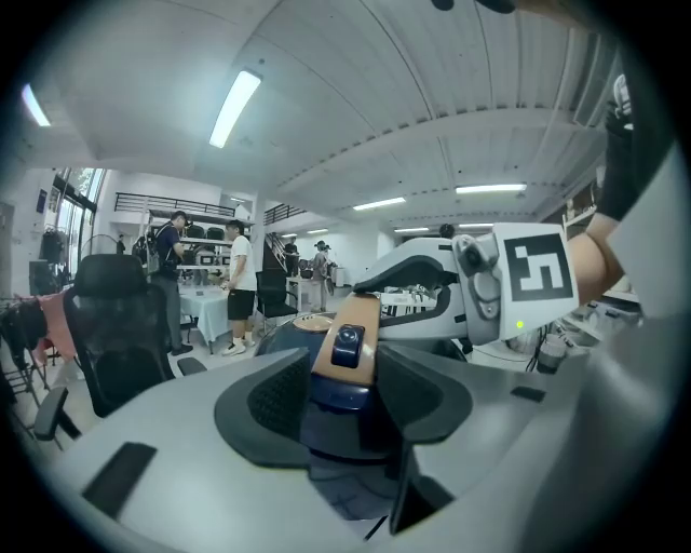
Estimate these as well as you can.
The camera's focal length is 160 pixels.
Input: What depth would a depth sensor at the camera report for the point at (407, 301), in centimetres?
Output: roughly 174 centimeters
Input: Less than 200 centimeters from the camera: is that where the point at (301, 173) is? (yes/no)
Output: no
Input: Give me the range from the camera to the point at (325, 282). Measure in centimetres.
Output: roughly 383 centimeters
